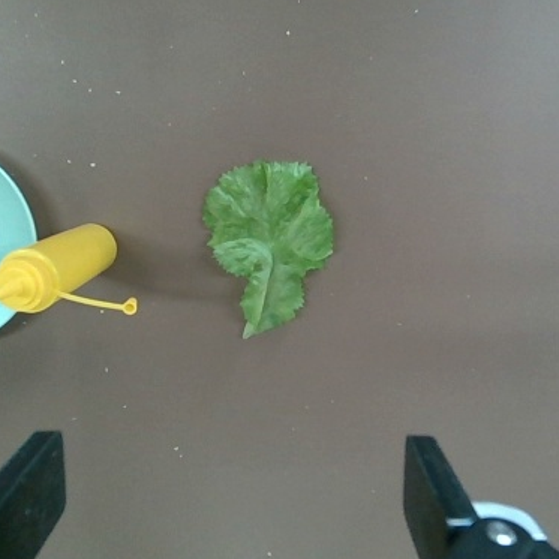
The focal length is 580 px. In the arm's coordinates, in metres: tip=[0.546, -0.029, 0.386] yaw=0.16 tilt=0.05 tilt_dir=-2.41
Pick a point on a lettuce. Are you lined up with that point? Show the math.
Lettuce: pixel (269, 224)
Going straight down, the gripper lands at: (281, 243)
Gap right in the image ~ -0.011 m
Gap up in the image ~ 0.018 m
Image right, in the arm's axes = (cos(yaw), sin(yaw)) = (cos(0.16), sin(0.16)) = (0.987, 0.159)
Image up, in the arm's axes = (-sin(yaw), cos(yaw)) = (-0.159, 0.987)
Move = gap right * image right + gap up * image up = -0.011 * (0.987, 0.159) + 0.018 * (-0.159, 0.987) = (-0.014, 0.016) m
Goal = tip + move = (0.546, -0.029) + (-0.014, 0.016) = (0.532, -0.013) m
Distance to move = sqrt((-0.014)**2 + 0.016**2) = 0.021 m
Lined up (within 0.02 m)? 0.021 >= 0.02, so no
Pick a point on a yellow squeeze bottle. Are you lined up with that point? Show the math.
Yellow squeeze bottle: pixel (39, 273)
Going straight down, the gripper lands at: (281, 243)
Gap right in the image ~ -0.166 m
Gap up in the image ~ 0.001 m
Image right, in the arm's axes = (cos(yaw), sin(yaw)) = (cos(0.16), sin(0.16)) = (0.987, 0.159)
Image up, in the arm's axes = (-sin(yaw), cos(yaw)) = (-0.159, 0.987)
Move = gap right * image right + gap up * image up = -0.166 * (0.987, 0.159) + 0.001 * (-0.159, 0.987) = (-0.164, -0.025) m
Goal = tip + move = (0.546, -0.029) + (-0.164, -0.025) = (0.382, -0.054) m
Distance to move = sqrt((-0.164)**2 + (-0.025)**2) = 0.166 m
Lined up (within 0.02 m)? 0.166 >= 0.02, so no
